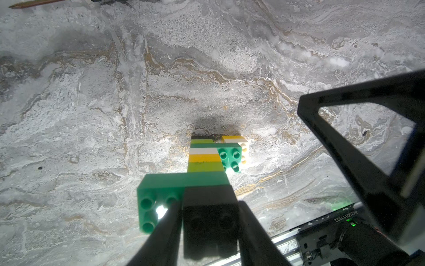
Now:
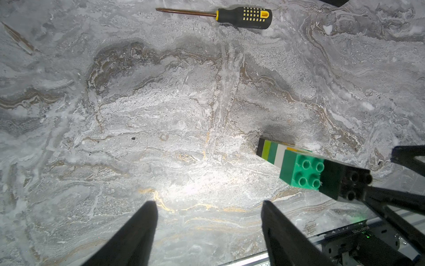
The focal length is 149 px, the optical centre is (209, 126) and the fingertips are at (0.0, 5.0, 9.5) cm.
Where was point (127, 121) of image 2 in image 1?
[27, 151]
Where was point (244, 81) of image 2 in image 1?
[154, 71]
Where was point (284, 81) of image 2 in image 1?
[208, 58]
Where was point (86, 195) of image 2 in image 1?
[12, 233]
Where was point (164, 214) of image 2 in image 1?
[100, 237]
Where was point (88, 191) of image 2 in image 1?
[12, 230]
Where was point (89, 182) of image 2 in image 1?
[10, 220]
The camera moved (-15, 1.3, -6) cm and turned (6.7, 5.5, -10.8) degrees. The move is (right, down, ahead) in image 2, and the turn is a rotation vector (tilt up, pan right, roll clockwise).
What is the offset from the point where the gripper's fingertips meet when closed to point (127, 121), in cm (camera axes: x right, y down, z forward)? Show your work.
Match in image 1: (27, 151)
Lens distortion: small
Without the rotation = (27, 151) rotated by (-6.7, -5.5, 10.8) degrees = (-20, 132)
Parallax in x = -20 − 127 = -147 px
Pixels from centre = -20 − 209 = -229 px
Depth = (focal length × move right − pixels from centre × move ahead) ÷ parallax = (149 × (-15) − (-229) × (-6)) ÷ (-147) = (-2235 − 1374) ÷ (-147) = -3609 ÷ (-147) = 24.6 cm
Right of the camera = (x − centre x) × depth ÷ focal length = (127 − 209) × 24.6 ÷ 149 = -13.5 cm
Down from the camera = (y − centre y) × depth ÷ focal length = (121 − 126) × 24.6 ÷ 149 = -0.8 cm
From the fingertips = (right, down, depth) − fingertips = (-13.5, -0.8, 24.6) − (0.0, 5.0, 9.5) = (-13.5, -5.8, 15.1) cm
If I closed now, would that point be between the fingertips? no
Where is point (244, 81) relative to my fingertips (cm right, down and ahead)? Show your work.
Match in image 1: (154, 71)
Lens distortion: small
Without the rotation = (154, 71) rotated by (-6.7, -5.5, 10.8) degrees = (150, 78)
Parallax in x = 150 − 244 = -94 px
Pixels from centre = 150 − 209 = -59 px
Depth = (focal length × move right − pixels from centre × move ahead) ÷ parallax = (149 × (-15) − (-59) × (-6)) ÷ (-94) = (-2235 − 354) ÷ (-94) = -2589 ÷ (-94) = 27.5 cm
Right of the camera ≈ 6.5 cm
Down from the camera ≈ -7.8 cm
From the fingertips = (right, down, depth) − fingertips = (6.5, -7.8, 27.5) − (0.0, 5.0, 9.5) = (6.5, -12.8, 18.0) cm
If I closed now, would that point be between the fingertips? no
